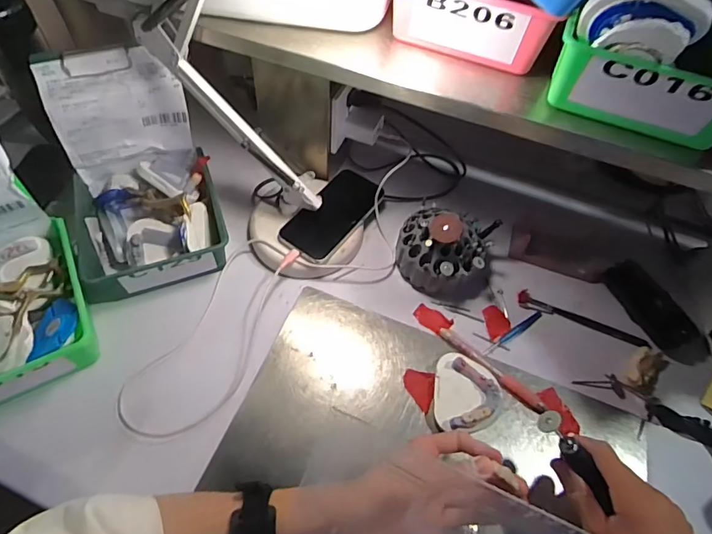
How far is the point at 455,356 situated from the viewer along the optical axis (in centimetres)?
48.7

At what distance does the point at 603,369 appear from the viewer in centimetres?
52.3

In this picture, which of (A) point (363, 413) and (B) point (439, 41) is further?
(A) point (363, 413)

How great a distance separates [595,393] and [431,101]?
0.379 metres

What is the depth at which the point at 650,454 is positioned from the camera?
1.600ft

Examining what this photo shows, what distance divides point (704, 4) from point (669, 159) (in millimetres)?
126

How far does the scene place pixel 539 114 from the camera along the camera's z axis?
1.249ft

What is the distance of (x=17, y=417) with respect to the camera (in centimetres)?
44.3

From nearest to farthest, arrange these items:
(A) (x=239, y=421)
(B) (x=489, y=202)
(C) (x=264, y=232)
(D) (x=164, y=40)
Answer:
1. (D) (x=164, y=40)
2. (A) (x=239, y=421)
3. (C) (x=264, y=232)
4. (B) (x=489, y=202)

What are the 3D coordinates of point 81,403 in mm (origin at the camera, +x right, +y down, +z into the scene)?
(-275, 134, 450)

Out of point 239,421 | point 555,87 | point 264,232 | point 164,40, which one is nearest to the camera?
point 555,87

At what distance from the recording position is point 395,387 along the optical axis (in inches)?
19.19

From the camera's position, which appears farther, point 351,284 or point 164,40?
point 351,284

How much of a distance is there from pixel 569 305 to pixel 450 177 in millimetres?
237

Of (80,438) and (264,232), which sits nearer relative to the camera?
(80,438)

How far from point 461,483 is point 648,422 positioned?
0.963 ft

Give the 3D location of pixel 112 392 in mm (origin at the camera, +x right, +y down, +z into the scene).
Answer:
(-249, 125, 458)

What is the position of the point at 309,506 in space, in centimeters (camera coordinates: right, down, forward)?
(-3.7, 18.9, 36.8)

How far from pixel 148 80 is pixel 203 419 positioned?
376 millimetres

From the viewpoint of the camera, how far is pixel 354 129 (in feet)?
1.841

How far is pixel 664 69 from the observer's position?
30.3cm

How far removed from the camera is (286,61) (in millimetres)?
399

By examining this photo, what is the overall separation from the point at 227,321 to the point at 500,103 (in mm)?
374
